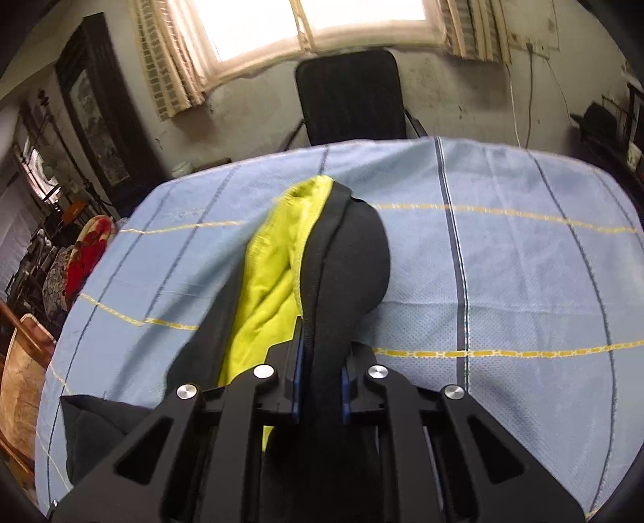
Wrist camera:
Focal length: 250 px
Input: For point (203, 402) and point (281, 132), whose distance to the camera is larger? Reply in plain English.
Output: Comparing point (203, 402) with point (281, 132), the object at greater depth is point (281, 132).
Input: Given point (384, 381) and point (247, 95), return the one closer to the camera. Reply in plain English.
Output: Comparing point (384, 381) with point (247, 95), the nearer to the camera is point (384, 381).
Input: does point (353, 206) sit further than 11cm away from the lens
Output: Yes.
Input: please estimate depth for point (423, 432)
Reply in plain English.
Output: From the look of it, point (423, 432) is 4.8cm from the camera.
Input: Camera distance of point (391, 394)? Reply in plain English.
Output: Point (391, 394) lies at roughly 6.3cm from the camera.
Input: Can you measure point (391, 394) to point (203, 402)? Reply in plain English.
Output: As the crow flies, point (391, 394) to point (203, 402) is 5.8cm.
